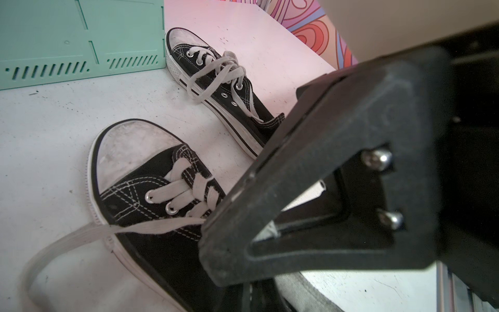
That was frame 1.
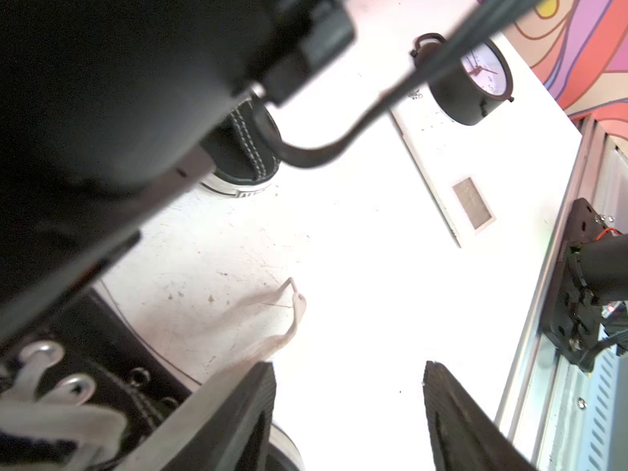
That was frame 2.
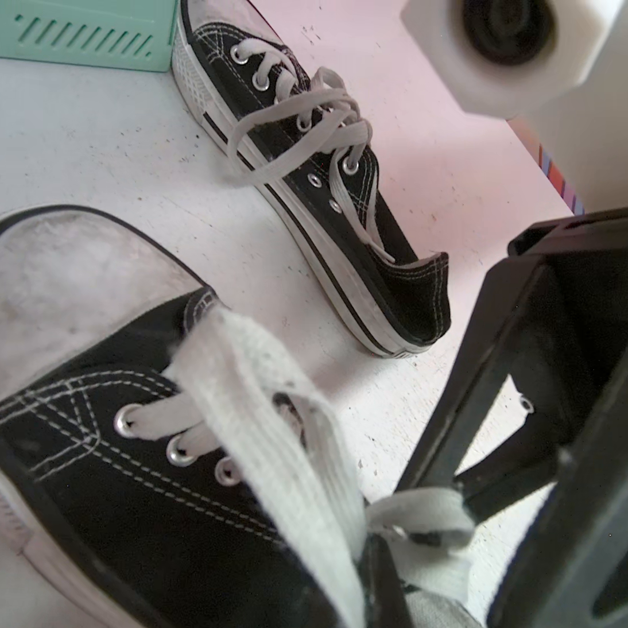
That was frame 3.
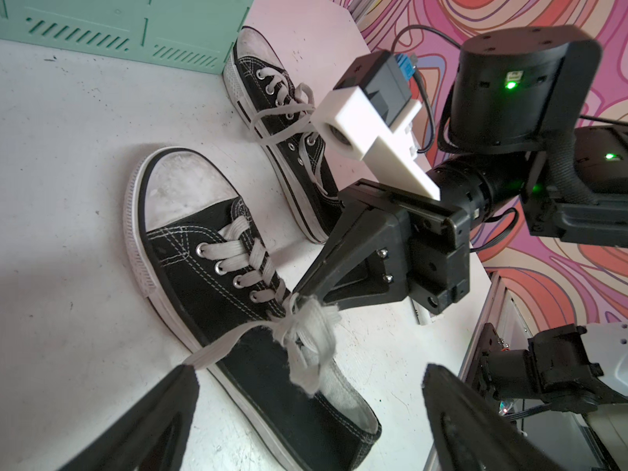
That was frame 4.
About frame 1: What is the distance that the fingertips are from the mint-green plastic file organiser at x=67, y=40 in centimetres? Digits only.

25.2

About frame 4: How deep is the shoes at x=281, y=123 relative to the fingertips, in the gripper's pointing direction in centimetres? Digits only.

23.3

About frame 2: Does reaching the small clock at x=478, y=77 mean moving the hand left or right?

right

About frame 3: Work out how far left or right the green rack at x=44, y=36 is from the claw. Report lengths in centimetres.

14.5 left

